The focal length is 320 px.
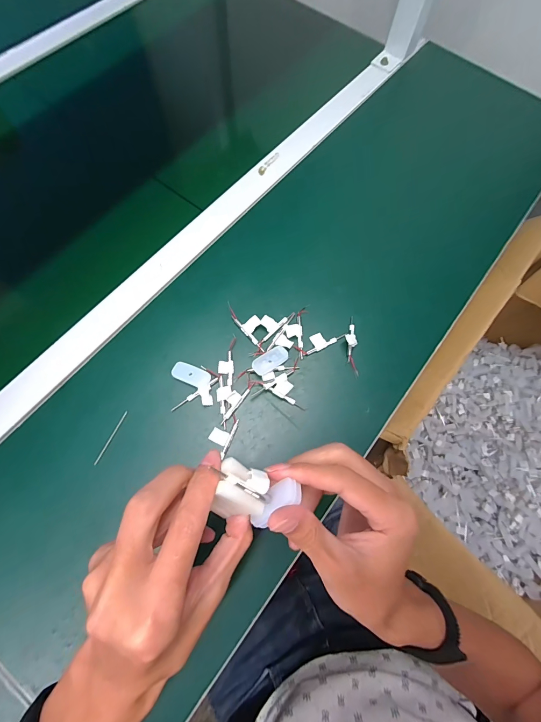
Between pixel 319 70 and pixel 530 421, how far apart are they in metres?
0.907

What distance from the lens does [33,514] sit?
312 millimetres

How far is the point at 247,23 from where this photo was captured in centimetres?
72.7

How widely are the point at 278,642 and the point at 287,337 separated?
41.5cm

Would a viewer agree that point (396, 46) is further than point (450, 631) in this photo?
Yes

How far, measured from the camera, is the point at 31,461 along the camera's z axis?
0.321 meters

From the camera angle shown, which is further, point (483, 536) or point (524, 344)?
point (524, 344)

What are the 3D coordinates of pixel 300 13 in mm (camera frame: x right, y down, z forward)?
(62, -713, 659)

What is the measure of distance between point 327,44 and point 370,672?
1.071m

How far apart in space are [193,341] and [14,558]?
0.268 meters

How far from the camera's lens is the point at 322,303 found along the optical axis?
398 mm

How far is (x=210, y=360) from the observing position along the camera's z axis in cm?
35.8

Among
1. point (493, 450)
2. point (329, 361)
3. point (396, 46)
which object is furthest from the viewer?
point (493, 450)

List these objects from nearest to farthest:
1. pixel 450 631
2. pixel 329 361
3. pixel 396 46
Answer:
pixel 450 631, pixel 329 361, pixel 396 46

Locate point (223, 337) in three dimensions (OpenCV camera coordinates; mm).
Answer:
(-54, -28, 371)

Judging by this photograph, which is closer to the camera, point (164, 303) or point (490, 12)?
point (164, 303)

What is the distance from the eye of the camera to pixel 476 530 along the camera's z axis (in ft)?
2.124

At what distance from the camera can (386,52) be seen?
1.783ft

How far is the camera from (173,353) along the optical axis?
0.360m

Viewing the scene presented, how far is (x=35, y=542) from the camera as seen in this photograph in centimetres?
30.7

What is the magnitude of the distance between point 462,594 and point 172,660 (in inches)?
14.72

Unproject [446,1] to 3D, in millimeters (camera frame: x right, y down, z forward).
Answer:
(487, -994, 888)
